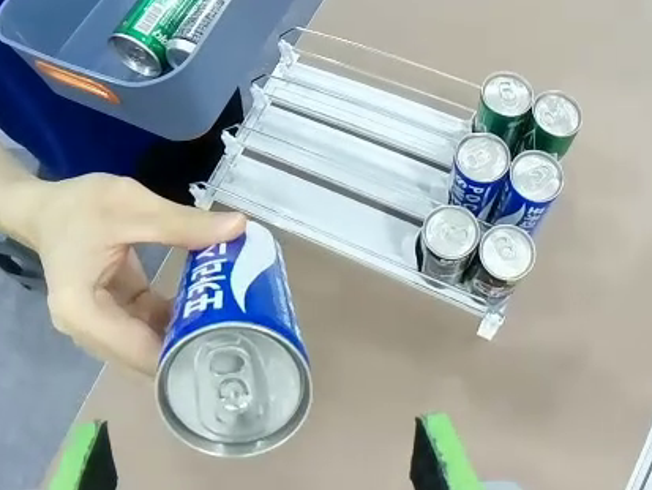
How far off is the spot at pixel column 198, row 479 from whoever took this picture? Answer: 58 centimetres
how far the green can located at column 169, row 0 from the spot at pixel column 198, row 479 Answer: 48 centimetres
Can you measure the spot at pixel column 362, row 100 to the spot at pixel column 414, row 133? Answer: 8 centimetres
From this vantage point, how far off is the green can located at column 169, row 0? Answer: 41 centimetres
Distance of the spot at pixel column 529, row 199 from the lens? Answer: 49 centimetres
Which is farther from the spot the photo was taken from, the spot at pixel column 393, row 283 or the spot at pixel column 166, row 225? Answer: the spot at pixel column 393, row 283
